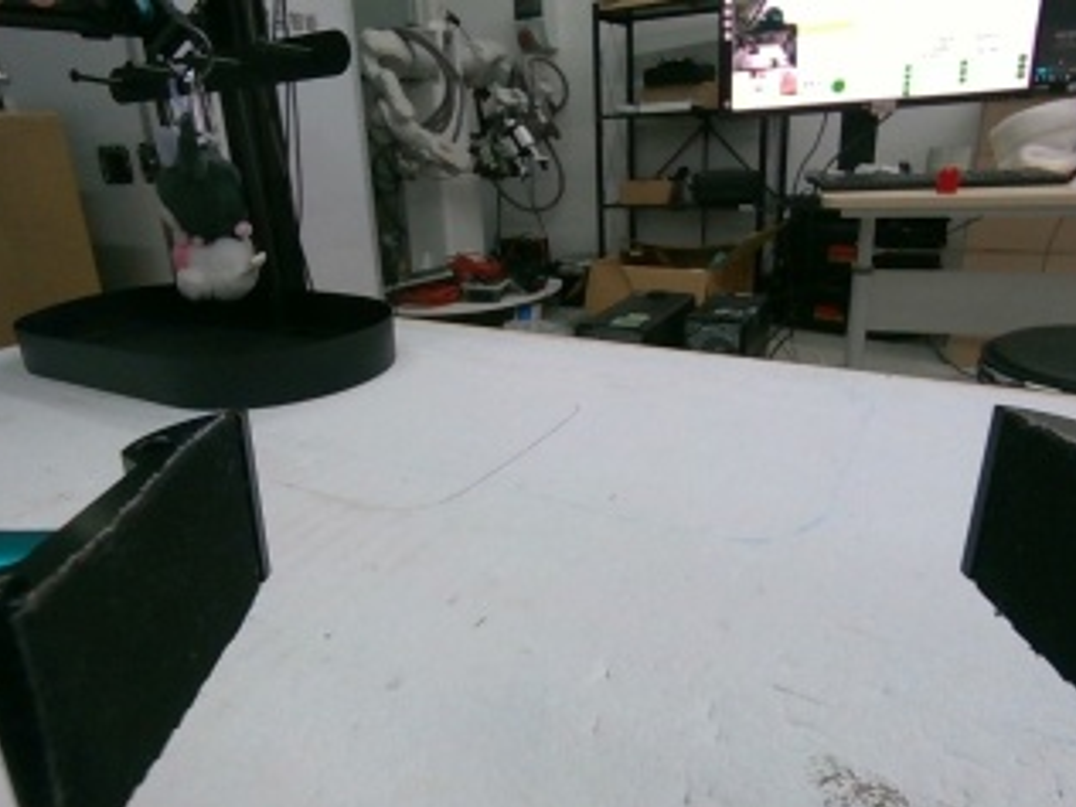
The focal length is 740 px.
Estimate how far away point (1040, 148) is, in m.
1.429
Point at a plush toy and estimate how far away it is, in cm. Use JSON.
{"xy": [202, 185], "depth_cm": 49.5}
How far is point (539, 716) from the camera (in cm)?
18.1
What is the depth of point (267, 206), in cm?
52.9
